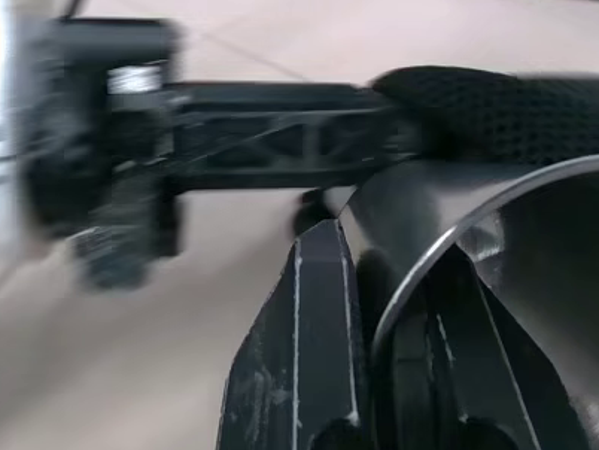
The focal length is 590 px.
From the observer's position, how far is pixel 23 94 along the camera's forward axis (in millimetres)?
131

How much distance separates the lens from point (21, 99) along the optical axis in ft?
0.431

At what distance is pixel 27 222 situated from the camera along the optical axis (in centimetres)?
14.2

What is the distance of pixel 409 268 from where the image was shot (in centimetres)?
6.7

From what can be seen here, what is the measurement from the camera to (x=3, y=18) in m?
0.126

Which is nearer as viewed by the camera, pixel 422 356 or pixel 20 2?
pixel 422 356

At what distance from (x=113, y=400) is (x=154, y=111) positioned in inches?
4.67

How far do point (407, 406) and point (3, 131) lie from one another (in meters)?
0.110

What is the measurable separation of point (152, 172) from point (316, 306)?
90 millimetres

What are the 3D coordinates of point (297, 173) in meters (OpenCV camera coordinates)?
(-0.001, -0.013, 0.146)

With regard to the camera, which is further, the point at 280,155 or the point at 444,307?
the point at 280,155

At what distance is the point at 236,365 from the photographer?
0.066m

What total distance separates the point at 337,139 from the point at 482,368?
0.284 ft

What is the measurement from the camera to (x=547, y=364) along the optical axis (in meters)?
0.063

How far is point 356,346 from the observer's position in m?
0.063

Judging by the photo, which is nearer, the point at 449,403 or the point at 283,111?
the point at 449,403

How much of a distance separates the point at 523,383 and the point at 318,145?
90mm

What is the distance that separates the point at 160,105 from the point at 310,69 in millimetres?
213

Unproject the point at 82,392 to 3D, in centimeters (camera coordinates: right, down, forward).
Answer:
(-7.8, 6.0, 21.6)

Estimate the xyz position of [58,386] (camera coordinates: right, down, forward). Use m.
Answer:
(-0.088, 0.059, 0.220)

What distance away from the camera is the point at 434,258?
66mm
